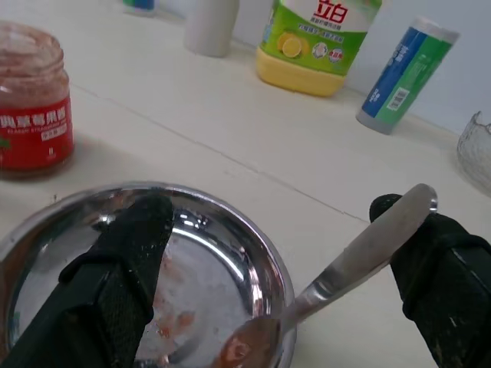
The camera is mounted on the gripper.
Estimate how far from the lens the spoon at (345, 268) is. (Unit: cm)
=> 8.2 centimeters
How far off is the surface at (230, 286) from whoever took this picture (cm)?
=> 17.2 centimeters
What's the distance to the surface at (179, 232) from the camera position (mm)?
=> 194 millimeters
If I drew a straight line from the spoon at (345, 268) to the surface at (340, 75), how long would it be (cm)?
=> 45.0 centimeters
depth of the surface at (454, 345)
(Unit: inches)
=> 2.5 inches
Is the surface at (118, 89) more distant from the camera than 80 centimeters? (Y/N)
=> N
